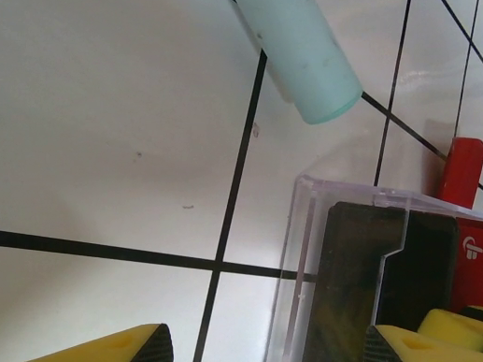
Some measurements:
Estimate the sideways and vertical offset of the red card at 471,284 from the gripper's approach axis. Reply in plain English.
To center the red card at 471,284 on the tool axis, the gripper moves 9.7 cm to the right and 3.7 cm down.
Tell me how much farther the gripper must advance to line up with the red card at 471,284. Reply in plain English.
The forward offset of the red card at 471,284 from the gripper's fingertips along the gripper's axis is 7.0 cm.
